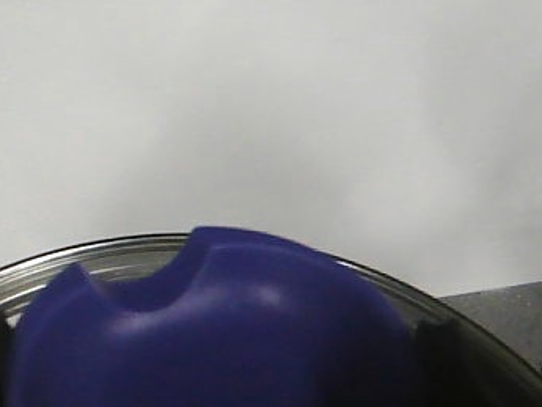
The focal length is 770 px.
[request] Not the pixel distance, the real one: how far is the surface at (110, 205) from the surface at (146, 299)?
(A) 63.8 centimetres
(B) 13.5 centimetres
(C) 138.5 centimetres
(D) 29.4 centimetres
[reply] D
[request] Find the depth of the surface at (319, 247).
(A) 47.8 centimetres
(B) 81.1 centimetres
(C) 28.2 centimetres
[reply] A
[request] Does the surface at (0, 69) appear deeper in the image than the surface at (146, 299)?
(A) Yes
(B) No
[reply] A
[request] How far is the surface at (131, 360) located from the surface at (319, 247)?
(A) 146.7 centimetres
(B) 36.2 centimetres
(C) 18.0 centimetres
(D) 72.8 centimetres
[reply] B
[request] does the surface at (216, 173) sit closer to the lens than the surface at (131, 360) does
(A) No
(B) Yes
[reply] A
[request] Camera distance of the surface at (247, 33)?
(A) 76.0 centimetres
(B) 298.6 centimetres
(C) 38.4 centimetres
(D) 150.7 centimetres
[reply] C
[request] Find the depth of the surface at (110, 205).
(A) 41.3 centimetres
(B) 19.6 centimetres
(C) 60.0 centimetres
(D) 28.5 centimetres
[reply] A
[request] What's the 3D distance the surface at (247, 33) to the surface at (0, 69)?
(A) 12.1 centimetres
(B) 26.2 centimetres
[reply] A
